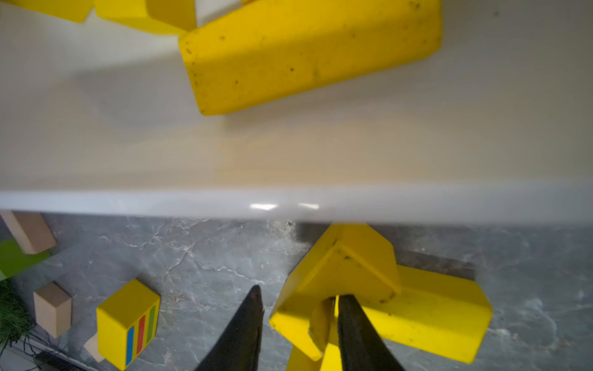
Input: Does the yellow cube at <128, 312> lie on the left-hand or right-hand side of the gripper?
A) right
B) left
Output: B
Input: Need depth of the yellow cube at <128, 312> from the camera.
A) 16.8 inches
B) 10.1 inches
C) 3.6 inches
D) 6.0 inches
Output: D
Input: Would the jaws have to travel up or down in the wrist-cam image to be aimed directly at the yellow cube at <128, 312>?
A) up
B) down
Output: B
